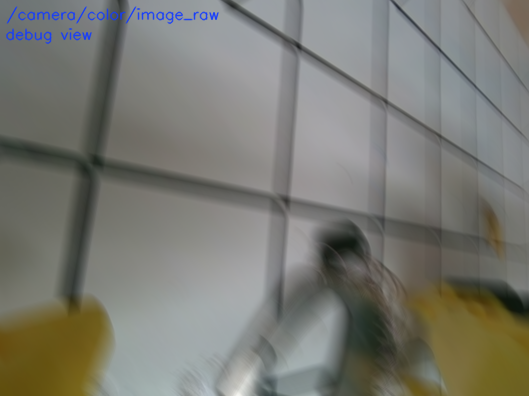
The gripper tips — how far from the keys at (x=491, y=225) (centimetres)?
43.3 centimetres
